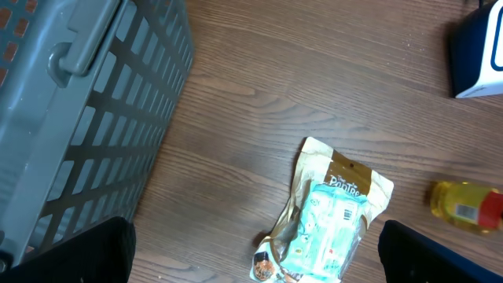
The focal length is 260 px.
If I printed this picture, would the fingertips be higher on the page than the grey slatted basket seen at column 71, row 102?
no
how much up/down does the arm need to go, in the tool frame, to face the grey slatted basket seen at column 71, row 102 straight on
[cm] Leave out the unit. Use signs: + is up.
3.0
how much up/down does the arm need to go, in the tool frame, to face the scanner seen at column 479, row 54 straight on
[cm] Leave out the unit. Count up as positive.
2.8
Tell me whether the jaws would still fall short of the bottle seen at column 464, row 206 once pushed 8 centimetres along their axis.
yes
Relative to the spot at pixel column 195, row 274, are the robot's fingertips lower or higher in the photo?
higher
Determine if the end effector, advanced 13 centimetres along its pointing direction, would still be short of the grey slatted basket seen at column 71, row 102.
no
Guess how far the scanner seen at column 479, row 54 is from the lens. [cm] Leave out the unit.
34.1
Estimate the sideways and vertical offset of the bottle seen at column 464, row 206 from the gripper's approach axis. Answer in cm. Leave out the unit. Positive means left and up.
[-27.4, -14.6]
